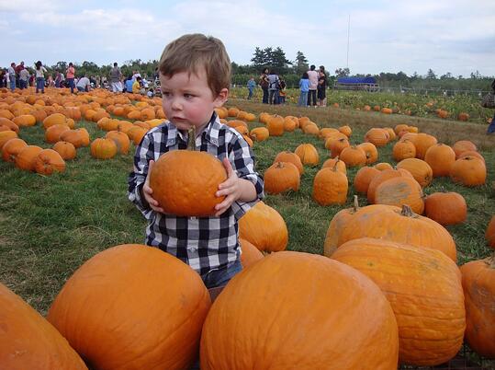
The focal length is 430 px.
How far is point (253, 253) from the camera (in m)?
2.691
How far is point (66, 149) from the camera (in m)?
6.918
